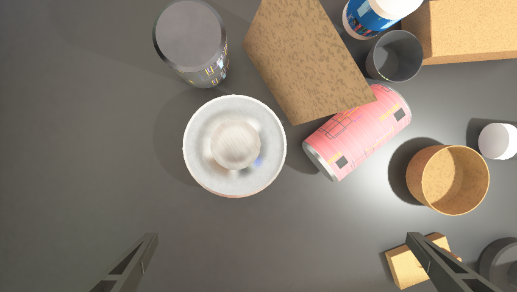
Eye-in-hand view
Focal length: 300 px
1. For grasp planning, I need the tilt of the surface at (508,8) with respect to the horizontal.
0 deg.
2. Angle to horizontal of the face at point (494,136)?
90 deg.
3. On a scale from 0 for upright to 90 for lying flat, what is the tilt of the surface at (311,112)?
11 deg.
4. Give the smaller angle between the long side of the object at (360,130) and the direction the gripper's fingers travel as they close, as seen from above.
39 deg.
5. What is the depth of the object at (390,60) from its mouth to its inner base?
4.0 cm.
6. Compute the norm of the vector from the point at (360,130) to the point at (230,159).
16.6 cm.
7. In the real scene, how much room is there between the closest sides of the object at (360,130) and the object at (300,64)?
1.5 cm.
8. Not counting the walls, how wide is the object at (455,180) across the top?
8.8 cm.
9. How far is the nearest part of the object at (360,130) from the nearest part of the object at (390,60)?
0.6 cm.
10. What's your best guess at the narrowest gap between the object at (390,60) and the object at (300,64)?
8.0 cm.
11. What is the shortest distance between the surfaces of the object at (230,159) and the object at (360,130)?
2.3 cm.
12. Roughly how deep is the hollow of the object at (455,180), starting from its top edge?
3.9 cm.
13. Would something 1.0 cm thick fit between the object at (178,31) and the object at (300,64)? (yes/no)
Yes.
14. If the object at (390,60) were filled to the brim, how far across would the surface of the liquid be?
6.0 cm.
